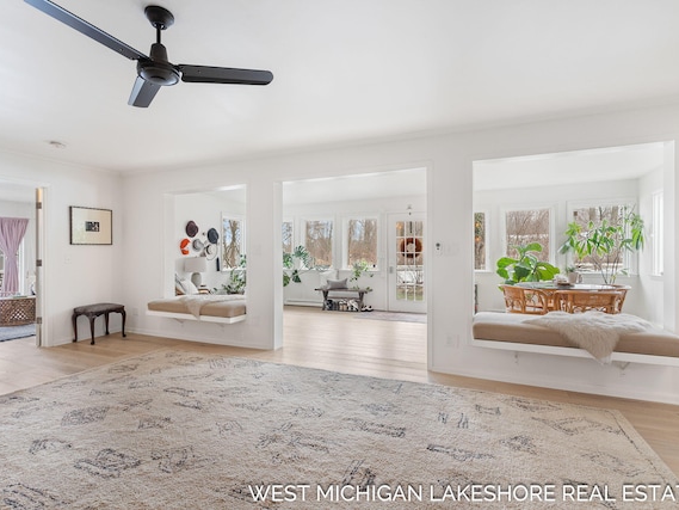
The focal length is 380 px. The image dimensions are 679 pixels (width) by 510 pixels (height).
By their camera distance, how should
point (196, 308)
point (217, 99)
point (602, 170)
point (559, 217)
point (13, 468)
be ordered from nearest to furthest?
point (13, 468) < point (217, 99) < point (196, 308) < point (602, 170) < point (559, 217)

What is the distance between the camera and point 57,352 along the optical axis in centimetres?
441

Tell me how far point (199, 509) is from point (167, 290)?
4.12 metres

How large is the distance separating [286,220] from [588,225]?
600cm

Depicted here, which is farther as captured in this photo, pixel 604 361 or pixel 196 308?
pixel 196 308

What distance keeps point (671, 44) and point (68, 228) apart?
245 inches

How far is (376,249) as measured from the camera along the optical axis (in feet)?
26.8

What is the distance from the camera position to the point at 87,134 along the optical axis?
378 cm

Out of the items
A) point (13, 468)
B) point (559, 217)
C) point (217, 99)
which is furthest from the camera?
point (559, 217)

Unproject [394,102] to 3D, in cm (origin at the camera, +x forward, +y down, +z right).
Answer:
(305, -122, 43)

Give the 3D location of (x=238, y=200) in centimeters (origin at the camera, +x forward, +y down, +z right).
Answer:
(840, -122, -226)

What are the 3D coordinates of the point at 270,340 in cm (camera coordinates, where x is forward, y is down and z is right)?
(464, 105, -85)

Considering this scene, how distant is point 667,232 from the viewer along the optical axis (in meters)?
3.15

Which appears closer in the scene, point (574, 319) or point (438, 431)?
point (438, 431)

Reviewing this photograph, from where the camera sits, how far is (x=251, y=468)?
2073 mm

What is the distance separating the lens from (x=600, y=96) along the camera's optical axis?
2957 millimetres

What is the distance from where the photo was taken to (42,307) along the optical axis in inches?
186

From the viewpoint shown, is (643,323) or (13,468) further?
(643,323)

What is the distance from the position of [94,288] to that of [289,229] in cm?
447

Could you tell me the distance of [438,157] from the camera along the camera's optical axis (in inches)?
149

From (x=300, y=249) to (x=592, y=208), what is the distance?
5673mm

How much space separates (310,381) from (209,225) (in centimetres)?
510

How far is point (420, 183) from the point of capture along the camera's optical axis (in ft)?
22.7
